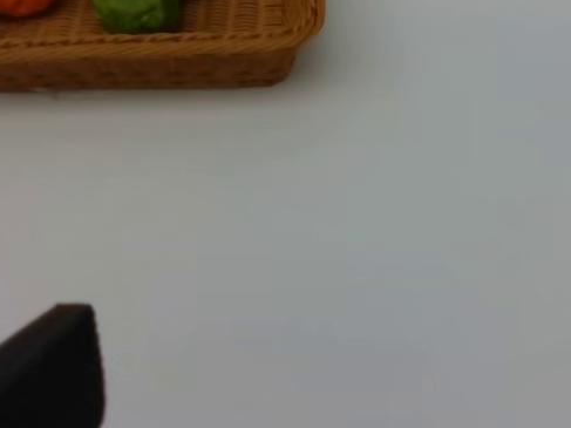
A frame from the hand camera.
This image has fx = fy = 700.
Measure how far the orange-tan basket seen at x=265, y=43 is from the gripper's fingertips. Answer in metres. ~0.388 metres
